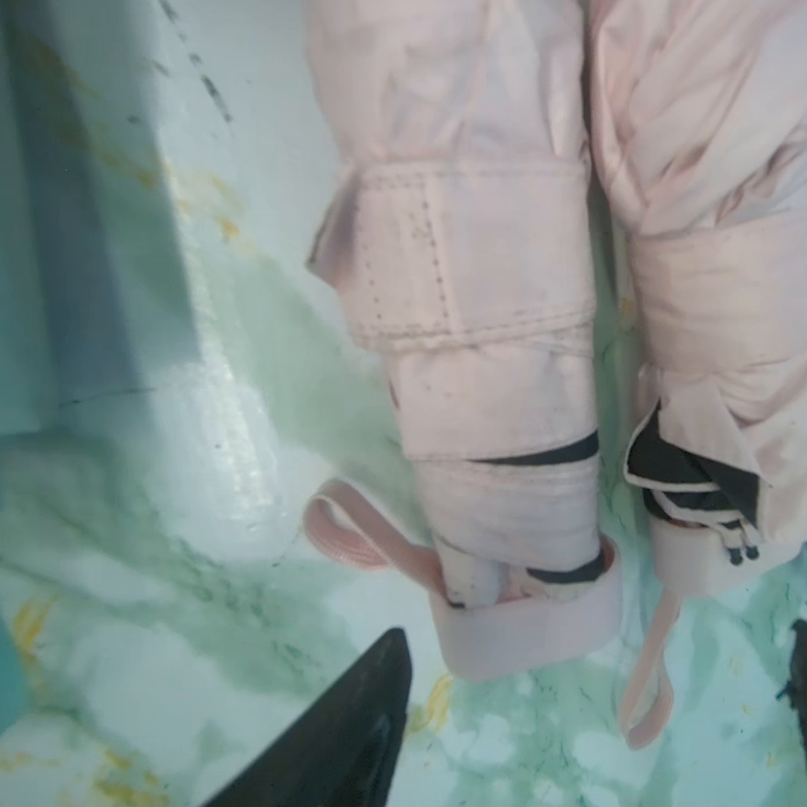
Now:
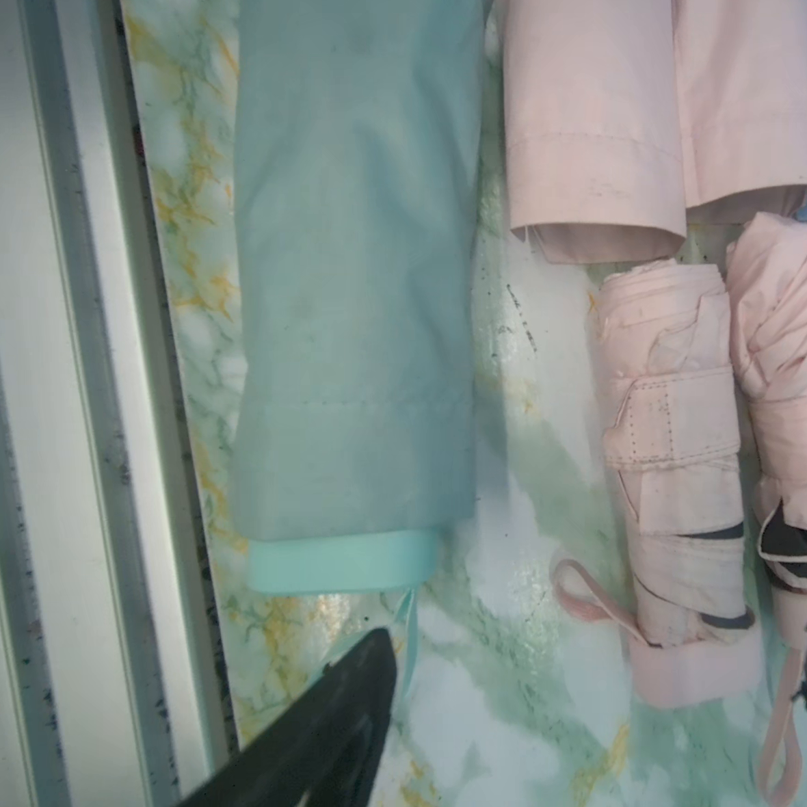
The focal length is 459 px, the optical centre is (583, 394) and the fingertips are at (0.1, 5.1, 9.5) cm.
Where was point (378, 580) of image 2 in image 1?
out of view
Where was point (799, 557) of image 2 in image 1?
[678, 485]
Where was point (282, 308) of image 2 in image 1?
out of view
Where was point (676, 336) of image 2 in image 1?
[435, 71]
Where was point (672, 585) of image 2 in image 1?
[470, 531]
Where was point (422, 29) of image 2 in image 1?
out of view
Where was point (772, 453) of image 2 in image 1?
[652, 326]
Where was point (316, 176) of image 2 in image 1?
out of view
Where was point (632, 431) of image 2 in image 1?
[370, 277]
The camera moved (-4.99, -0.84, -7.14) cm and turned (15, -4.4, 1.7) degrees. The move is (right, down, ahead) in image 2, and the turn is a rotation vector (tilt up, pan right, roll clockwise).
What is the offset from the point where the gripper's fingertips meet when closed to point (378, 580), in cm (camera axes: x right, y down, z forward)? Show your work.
Same point in image 1: out of view, so can't triangulate
Depth ~ 13.3 cm
Right of the camera ~ -6.0 cm
Down from the camera ~ 5.1 cm
Offset = (right, down, depth) - fingertips = (-6.0, 5.1, 13.3) - (0.1, 5.1, 9.5) = (-6.1, 0.0, 3.8) cm
Is that point where the fingertips would close? no
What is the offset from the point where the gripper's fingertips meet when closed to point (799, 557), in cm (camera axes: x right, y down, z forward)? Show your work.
Same point in image 1: (678, 485)
Lens distortion: small
Without the rotation = (678, 485) rotated by (-15, 4.4, -1.7) degrees = (731, 620)
Shift in x = 731 - 799 = -68 px
Pixels from centre = 731 - 583 = 148 px
Depth = (focal length * move right - pixels from centre * move ahead) / shift = (459 * (-4.99) - 148 * (-7.14)) / (-68) = (-2290.41 - (-1056.72)) / (-68) = -1233.69 / (-68) = 18.1 cm
Right of the camera ~ 8.5 cm
Down from the camera ~ 6.0 cm
Offset = (right, down, depth) - fingertips = (8.5, 6.0, 18.1) - (0.1, 5.1, 9.5) = (8.4, 0.9, 8.6) cm
Is that point where the fingertips would close? no
